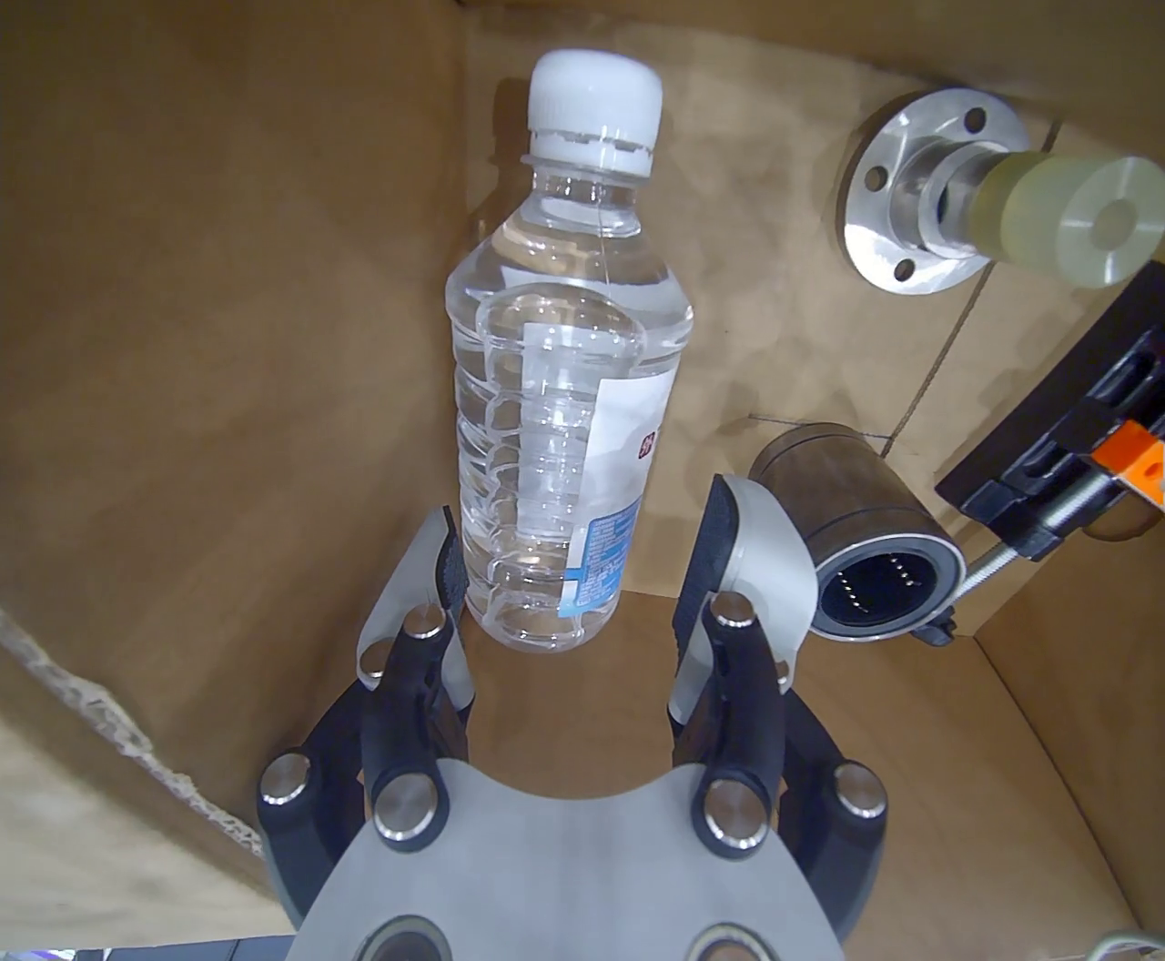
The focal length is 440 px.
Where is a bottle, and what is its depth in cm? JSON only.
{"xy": [572, 325], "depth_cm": 11.3}
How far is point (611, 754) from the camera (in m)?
0.171
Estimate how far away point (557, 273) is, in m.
0.115
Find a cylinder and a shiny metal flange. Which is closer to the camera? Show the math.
Cylinder: pixel (920, 565), depth: about 14.0 cm
Shiny metal flange: pixel (916, 178), depth: about 11.7 cm
Compare the depths: 11.7 < 14.0
Closer: shiny metal flange
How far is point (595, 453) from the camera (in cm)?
13.2
